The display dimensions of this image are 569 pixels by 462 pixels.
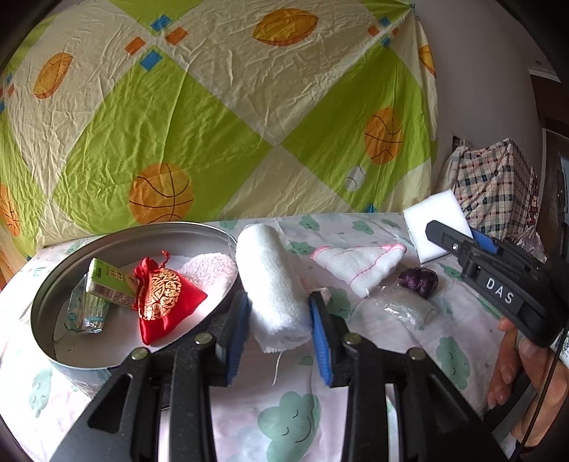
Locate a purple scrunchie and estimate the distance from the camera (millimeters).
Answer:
(420, 281), 242 millimeters

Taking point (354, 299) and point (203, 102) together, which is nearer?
point (354, 299)

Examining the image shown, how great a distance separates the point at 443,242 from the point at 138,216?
51.8 centimetres

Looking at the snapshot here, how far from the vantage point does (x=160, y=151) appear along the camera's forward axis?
0.350m

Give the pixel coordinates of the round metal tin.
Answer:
[46,295]

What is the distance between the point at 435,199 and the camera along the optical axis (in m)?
0.159

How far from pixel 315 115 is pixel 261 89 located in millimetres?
130

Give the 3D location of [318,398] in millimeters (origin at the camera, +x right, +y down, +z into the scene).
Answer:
(33, 126, 140)

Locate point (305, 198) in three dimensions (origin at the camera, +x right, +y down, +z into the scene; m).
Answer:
(0.065, -0.107, 0.515)

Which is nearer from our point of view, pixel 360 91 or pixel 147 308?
pixel 147 308

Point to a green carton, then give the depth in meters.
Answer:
[107, 281], 0.184 meters

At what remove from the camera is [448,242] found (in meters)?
0.132

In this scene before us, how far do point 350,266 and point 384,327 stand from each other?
94mm

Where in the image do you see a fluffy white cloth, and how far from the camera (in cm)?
(210, 272), 24.2 cm

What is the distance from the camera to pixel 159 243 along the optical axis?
319 mm

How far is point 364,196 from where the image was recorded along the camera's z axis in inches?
21.30

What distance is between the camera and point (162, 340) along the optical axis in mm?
179

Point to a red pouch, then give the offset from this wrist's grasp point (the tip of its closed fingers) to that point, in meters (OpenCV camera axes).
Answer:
[164,299], offset (-0.113, 0.021, 0.060)

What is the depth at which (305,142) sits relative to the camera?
17.47 inches

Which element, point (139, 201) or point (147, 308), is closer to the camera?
point (147, 308)

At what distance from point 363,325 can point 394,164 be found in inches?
19.23

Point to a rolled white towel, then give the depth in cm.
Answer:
[272, 277], 11.5 cm

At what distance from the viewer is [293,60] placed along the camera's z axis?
1.093ft
